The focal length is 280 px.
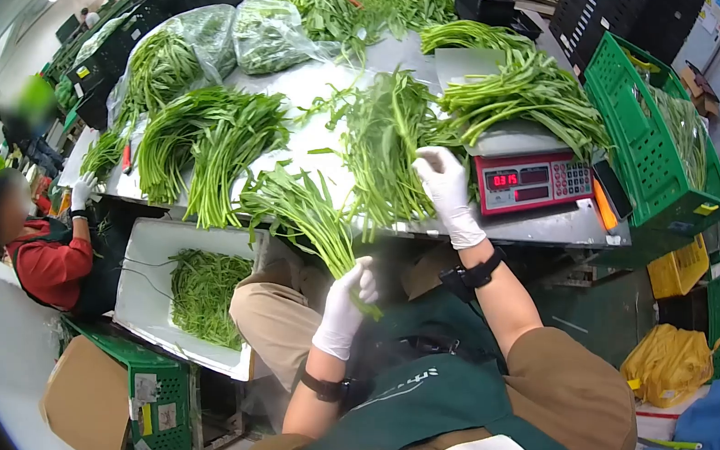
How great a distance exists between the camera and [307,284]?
106.9 centimetres

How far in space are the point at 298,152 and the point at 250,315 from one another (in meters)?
0.382

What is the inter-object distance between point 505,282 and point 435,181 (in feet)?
0.625

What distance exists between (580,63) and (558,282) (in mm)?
1138

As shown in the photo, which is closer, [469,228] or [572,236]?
[469,228]

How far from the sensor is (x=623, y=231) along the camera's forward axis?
0.458 meters

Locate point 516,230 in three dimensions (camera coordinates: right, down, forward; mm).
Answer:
(316, 15, 509)

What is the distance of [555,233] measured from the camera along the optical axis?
491mm

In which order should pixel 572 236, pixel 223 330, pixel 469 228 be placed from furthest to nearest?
pixel 223 330, pixel 572 236, pixel 469 228

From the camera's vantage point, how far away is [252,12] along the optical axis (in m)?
0.744

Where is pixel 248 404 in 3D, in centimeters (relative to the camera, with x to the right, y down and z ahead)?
(-51.4, 83.2, 103.1)

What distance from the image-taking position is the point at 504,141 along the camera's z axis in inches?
18.08

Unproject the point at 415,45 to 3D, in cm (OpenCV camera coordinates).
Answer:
(17.0, -56.5, 74.6)

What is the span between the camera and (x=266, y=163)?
65.3 centimetres

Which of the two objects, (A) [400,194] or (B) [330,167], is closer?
(A) [400,194]

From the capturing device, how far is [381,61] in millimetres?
729

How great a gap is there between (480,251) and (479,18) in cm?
78.5

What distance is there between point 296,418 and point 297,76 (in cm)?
83.5

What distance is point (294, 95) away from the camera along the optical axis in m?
0.694

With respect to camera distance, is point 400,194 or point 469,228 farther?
point 400,194

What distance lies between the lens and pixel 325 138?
62.6cm

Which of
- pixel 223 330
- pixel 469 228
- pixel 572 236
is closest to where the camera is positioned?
pixel 469 228

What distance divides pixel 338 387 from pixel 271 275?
16.08 inches
